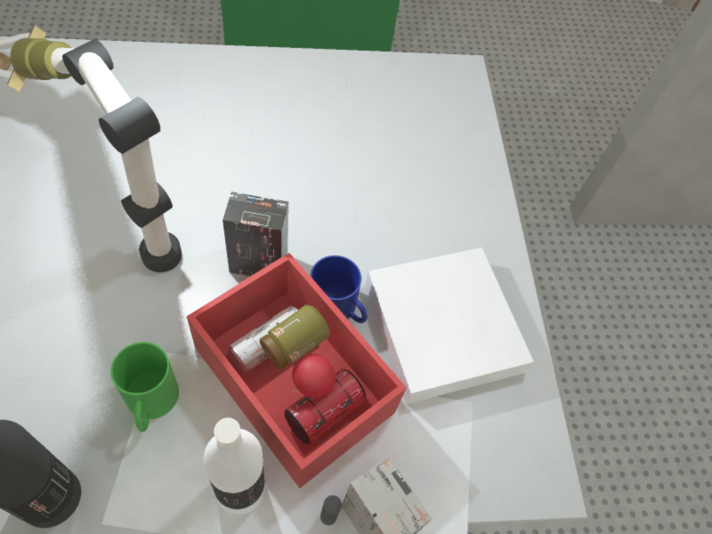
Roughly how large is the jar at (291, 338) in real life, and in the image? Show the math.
Actual size: about 10.2 cm
Edge pixels: (268, 355), (322, 317)
Size in pixels = sqrt((322 - 268)^2 + (355 - 317)^2) = 66 px
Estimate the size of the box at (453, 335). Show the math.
Actual size: about 24.3 cm
Edge pixels: (427, 259), (471, 386)
Size in pixels = sqrt((471 - 427)^2 + (386 - 259)^2) = 134 px
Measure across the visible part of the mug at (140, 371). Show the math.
Actual size: about 13.0 cm
Edge pixels: (127, 345), (164, 415)
Size in pixels = sqrt((164 - 127)^2 + (415 - 345)^2) = 79 px
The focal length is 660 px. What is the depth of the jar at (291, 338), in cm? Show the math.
Depth = focal length * actual size / size in pixels = 660 * 10.2 / 66 = 102.0 cm
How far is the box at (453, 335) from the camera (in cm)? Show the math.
Depth = focal length * actual size / size in pixels = 660 * 24.3 / 134 = 119.7 cm
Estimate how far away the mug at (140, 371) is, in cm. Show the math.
Depth = focal length * actual size / size in pixels = 660 * 13.0 / 79 = 108.6 cm
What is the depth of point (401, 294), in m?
1.16
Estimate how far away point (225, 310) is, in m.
1.08
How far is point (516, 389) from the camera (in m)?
1.15
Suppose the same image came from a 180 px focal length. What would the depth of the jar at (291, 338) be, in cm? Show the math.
Depth = focal length * actual size / size in pixels = 180 * 10.2 / 66 = 27.8 cm
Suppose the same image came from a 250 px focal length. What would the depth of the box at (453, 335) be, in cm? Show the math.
Depth = focal length * actual size / size in pixels = 250 * 24.3 / 134 = 45.3 cm
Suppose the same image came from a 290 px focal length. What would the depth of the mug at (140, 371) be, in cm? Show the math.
Depth = focal length * actual size / size in pixels = 290 * 13.0 / 79 = 47.7 cm
